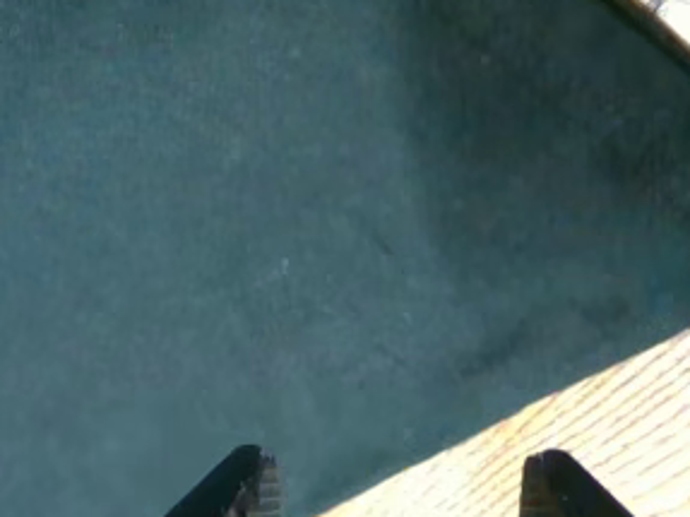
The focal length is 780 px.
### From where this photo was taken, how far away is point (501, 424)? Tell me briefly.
In camera coordinates, point (501, 424) has a depth of 19.4 centimetres.

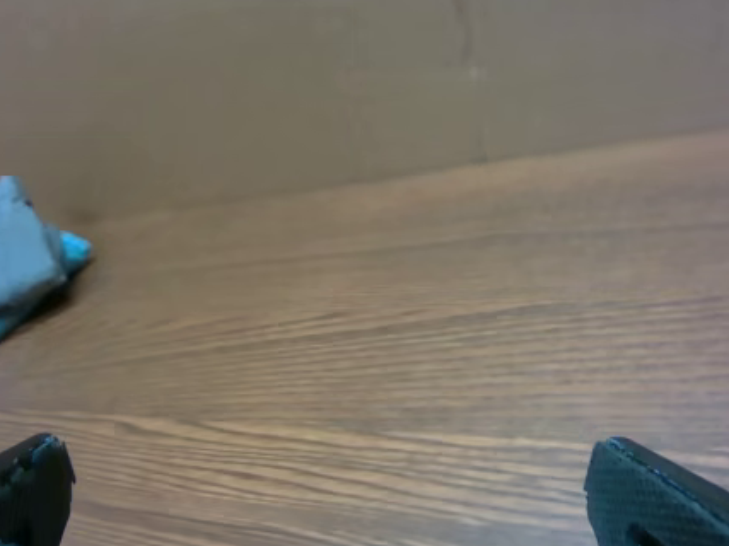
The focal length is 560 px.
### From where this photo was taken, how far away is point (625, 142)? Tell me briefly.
In camera coordinates, point (625, 142) has a depth of 57.5 centimetres.

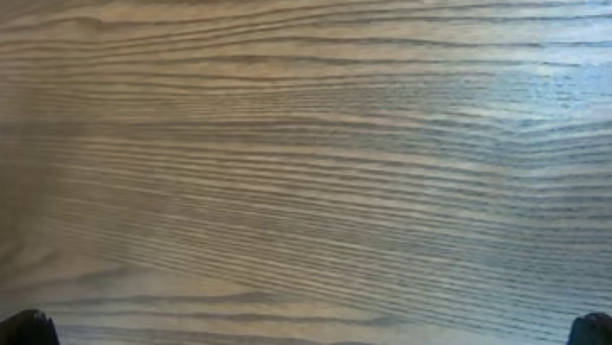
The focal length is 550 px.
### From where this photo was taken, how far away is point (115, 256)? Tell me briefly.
In camera coordinates, point (115, 256) has a depth of 35.7 centimetres.

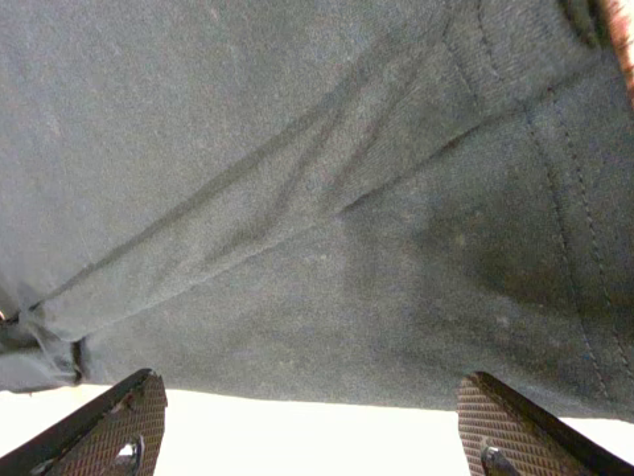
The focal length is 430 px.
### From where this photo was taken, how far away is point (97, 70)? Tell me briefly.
In camera coordinates, point (97, 70) has a depth of 18.5 centimetres.

